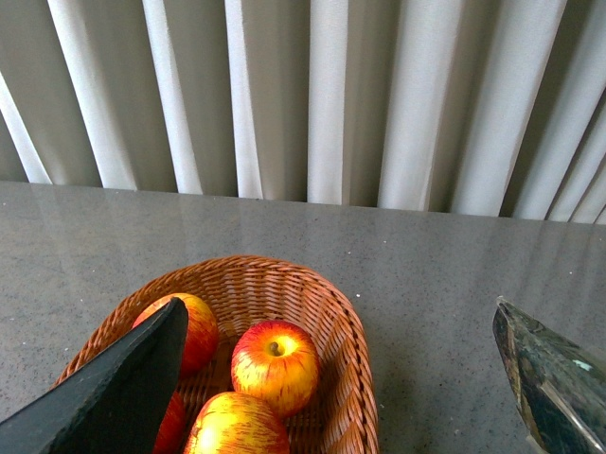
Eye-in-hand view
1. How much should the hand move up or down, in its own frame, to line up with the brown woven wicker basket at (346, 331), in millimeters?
169 mm down
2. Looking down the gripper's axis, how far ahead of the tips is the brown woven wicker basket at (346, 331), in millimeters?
163 mm
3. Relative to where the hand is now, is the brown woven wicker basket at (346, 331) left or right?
Right
